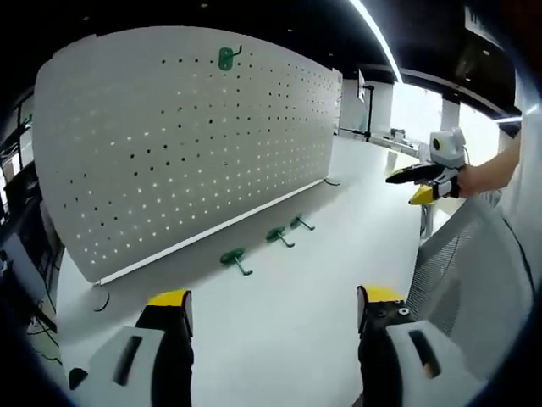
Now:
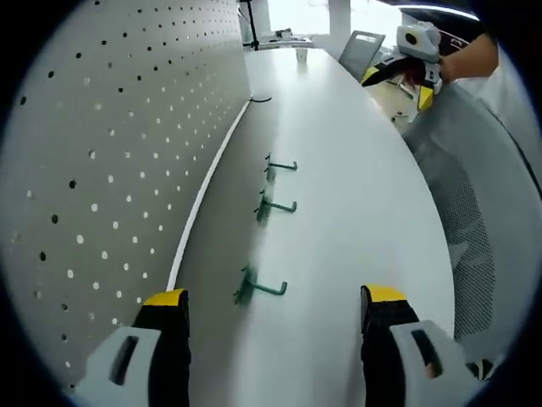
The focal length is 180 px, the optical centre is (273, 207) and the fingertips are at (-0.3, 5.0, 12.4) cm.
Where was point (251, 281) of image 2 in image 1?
[237, 259]
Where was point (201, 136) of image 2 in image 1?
[261, 185]
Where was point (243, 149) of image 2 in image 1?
[289, 207]
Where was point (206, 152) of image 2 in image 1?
[260, 196]
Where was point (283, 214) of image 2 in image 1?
[283, 245]
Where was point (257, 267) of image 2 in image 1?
[246, 256]
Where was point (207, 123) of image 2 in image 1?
[270, 180]
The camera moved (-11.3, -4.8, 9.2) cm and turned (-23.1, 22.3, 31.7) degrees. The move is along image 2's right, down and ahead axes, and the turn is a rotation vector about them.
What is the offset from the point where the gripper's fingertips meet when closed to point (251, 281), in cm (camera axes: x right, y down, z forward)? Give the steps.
Match in image 1: (237, 259)
Lens distortion: small
Without the rotation = (237, 259) rotated by (23.1, -22.3, -31.7) degrees = (179, 222)
Disparity in x = 179 − 251 = -72 px
Pixels from centre = 179 − 273 = -94 px
Depth = (focal length × move right − pixels from centre × move ahead) / disparity = (180 × (-11.3) − (-94) × 9.2) / (-72) = (-2034 − (-864.8)) / (-72) = -1169.2 / (-72) = 16.2 cm
Right of the camera ≈ -2.1 cm
Down from the camera ≈ 7.1 cm
Offset = (right, down, depth) − fingertips = (-2.1, 7.1, 16.2) − (-0.3, 5.0, 12.4) = (-1.8, 2.1, 3.8) cm
If I closed now, would that point be between the fingertips? no
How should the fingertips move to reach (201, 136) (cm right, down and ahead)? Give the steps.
Match in image 1: (261, 185)
Lens distortion: too large to triangulate
Depth by eye ≈ 22.5 cm
Right of the camera ≈ -10.0 cm
Down from the camera ≈ -9.9 cm
Offset = (right, down, depth) − fingertips = (-10.0, -9.9, 22.5) − (-0.3, 5.0, 12.4) = (-9.7, -14.9, 10.1) cm
If I closed now, would that point be between the fingertips? no
